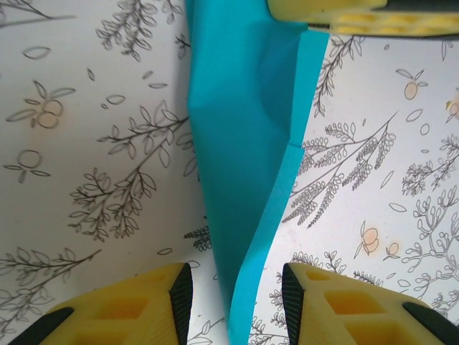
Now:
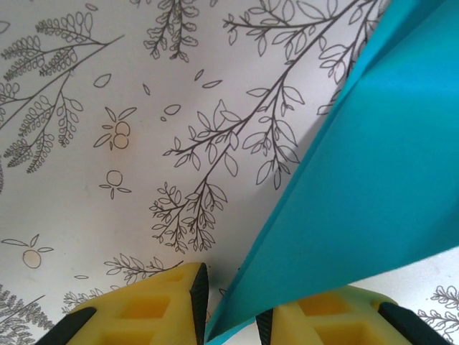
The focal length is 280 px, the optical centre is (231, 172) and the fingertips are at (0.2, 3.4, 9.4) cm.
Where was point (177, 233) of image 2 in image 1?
[99, 221]
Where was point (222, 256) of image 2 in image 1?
[143, 241]
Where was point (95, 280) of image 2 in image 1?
out of view
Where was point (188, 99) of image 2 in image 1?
[134, 93]
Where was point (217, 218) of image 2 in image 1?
[144, 205]
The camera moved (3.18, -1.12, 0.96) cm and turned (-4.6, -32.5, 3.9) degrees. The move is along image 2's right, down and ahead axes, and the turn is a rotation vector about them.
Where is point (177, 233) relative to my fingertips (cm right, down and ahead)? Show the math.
Match in image 1: (99, 221)
Lens distortion: small
With the camera's turn undone = (99, 221) rotated by (4.6, 32.5, -3.9) degrees = (270, 197)
Disparity in x = 270 − 177 = 93 px
Pixels from centre = 270 − 231 = 39 px
Depth = (focal length × move right − pixels from centre × move ahead) ÷ disparity = (280 × 3.18 − 39 × 0.96) ÷ 93 = (890.4 − 37.44) ÷ 93 = 852.96 ÷ 93 = 9.2 cm
Right of the camera = (x − centre x) × depth ÷ focal length = (177 − 231) × 9.2 ÷ 280 = -1.8 cm
Down from the camera = (y − centre y) × depth ÷ focal length = (233 − 172) × 9.2 ÷ 280 = 2.0 cm
From the fingertips = (right, down, depth) − fingertips = (-1.8, 2.0, 9.2) − (0.2, 3.4, 9.4) = (-2.0, -1.4, -0.2) cm
Between the fingers? maybe
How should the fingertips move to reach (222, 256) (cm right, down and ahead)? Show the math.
Match in image 1: (143, 241)
Lens distortion: small
With the camera's turn undone = (143, 241) rotated by (4.6, 32.5, -3.9) degrees = (310, 217)
Disparity in x = 310 − 222 = 88 px
Pixels from centre = 310 − 231 = 79 px
Depth = (focal length × move right − pixels from centre × move ahead) ÷ disparity = (280 × 3.18 − 79 × 0.96) ÷ 88 = (890.4 − 75.84) ÷ 88 = 814.56 ÷ 88 = 9.3 cm
Right of the camera = (x − centre x) × depth ÷ focal length = (222 − 231) × 9.3 ÷ 280 = -0.3 cm
Down from the camera = (y − centre y) × depth ÷ focal length = (256 − 172) × 9.3 ÷ 280 = 2.8 cm
From the fingertips = (right, down, depth) − fingertips = (-0.3, 2.8, 9.3) − (0.2, 3.4, 9.4) = (-0.5, -0.6, -0.1) cm
Between the fingers? yes
